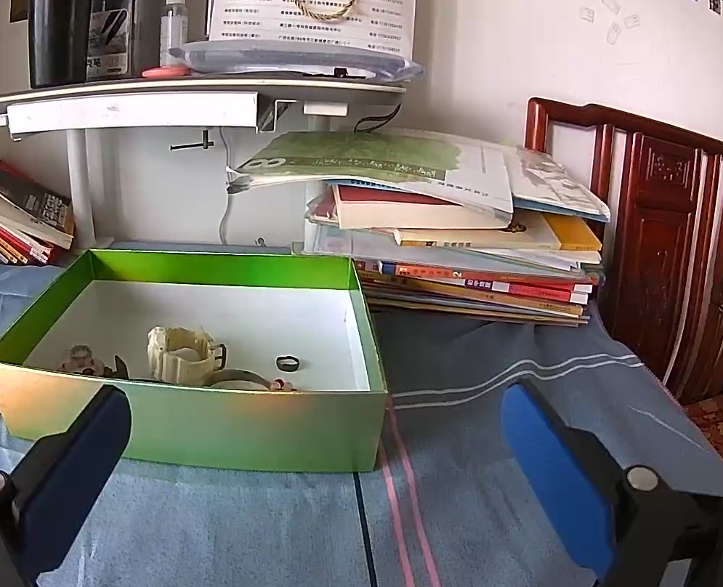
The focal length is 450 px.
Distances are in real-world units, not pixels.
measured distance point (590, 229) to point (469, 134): 249 mm
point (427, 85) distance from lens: 600 mm
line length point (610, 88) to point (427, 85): 336 mm
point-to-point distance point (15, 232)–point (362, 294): 479 mm
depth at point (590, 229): 490 mm
